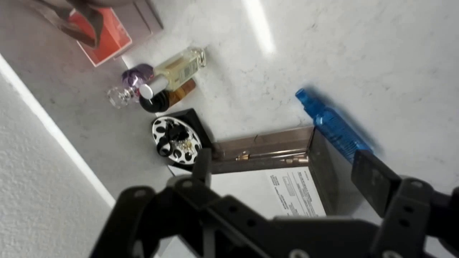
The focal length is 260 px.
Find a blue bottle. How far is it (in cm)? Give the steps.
Location: (335, 129)
Endpoints: (321, 133), (339, 116)
Apparent span = √((339 - 321)² + (133 - 116)²) = 25 px
True span ≈ 3.1 cm
Depth = focal length × true span / apparent span = 260 × 3.1 / 25 = 32.2 cm
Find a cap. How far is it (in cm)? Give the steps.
Location: (160, 82)
Endpoints: (141, 95), (166, 77)
Apparent span = √((166 - 141)² + (95 - 77)²) = 31 px
True span ≈ 3.5 cm
Depth = focal length × true span / apparent span = 260 × 3.5 / 31 = 29.4 cm
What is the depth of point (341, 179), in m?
0.408
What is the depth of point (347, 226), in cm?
9.2
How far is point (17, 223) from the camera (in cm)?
31.4
